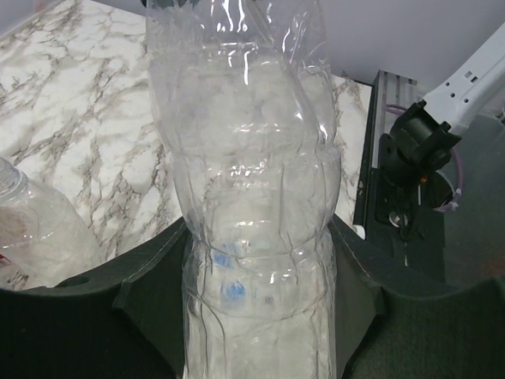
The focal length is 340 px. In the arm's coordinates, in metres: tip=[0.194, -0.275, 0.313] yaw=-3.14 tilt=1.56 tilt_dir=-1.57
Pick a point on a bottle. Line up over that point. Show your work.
Bottle: pixel (46, 239)
Spot straight below the gripper: (233, 360)
Offset right in the picture ≈ -0.169 m
Offset up in the picture ≈ 0.058 m
Picture right, in the arm's axes = (cos(yaw), sin(yaw)) = (cos(-3.14), sin(-3.14)) = (-1.000, -0.002)
Picture up, in the arm's axes = (-sin(yaw), cos(yaw)) = (0.002, -1.000)
Move = offset right × picture right + offset up × picture up = -0.169 × (-1.000, -0.002) + 0.058 × (0.002, -1.000) = (0.169, -0.058) m
Goal = tip + move = (0.194, -0.275) + (0.169, -0.058) = (0.363, -0.333) m
Length of the move = √(0.169² + (-0.058)²) = 0.179 m
Lined up to begin with (within 0.02 m)? 0.179 ≥ 0.02, so no
